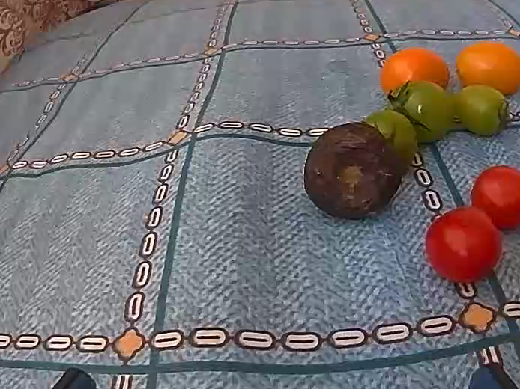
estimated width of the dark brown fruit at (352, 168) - 4 cm
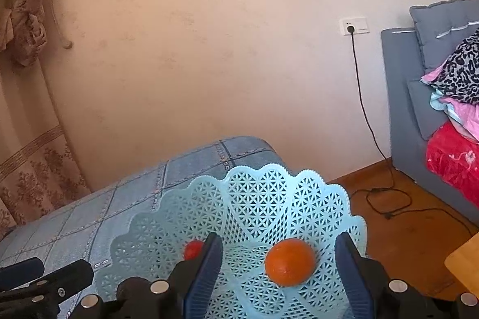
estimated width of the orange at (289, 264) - 4 cm
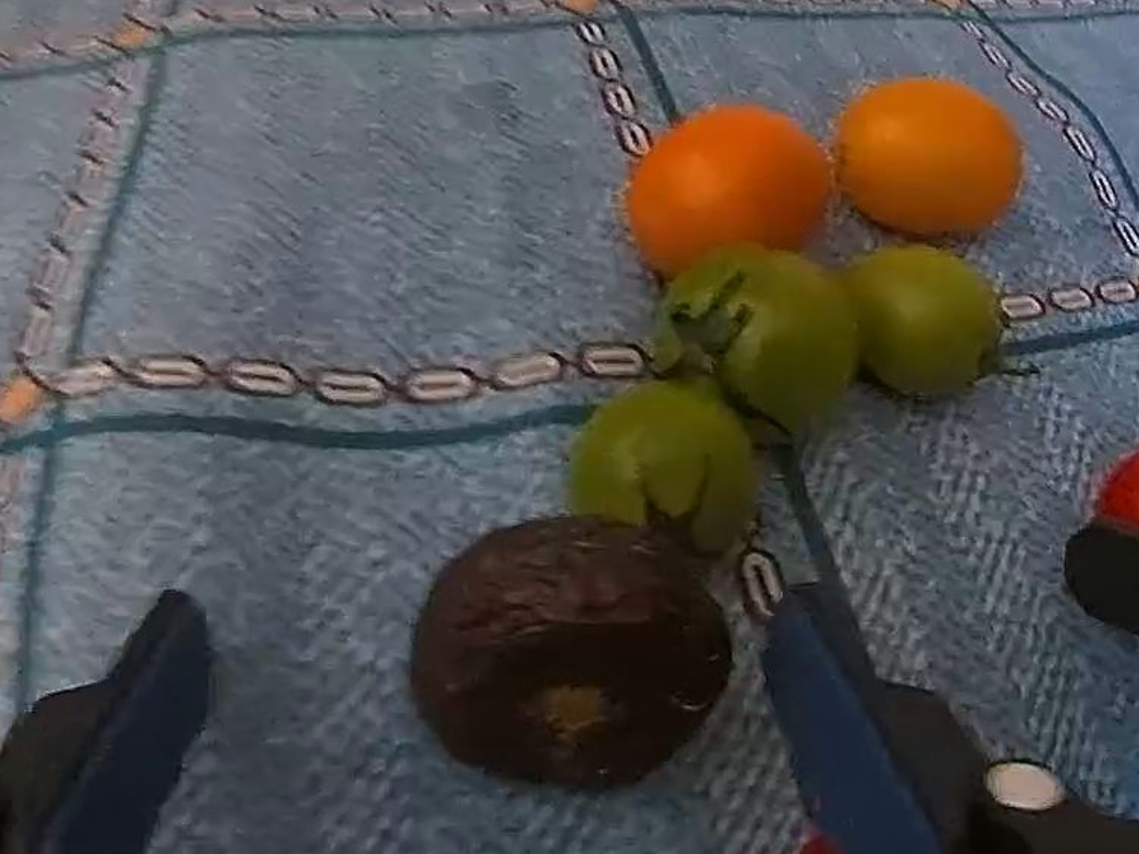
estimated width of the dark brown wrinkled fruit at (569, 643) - 4 cm
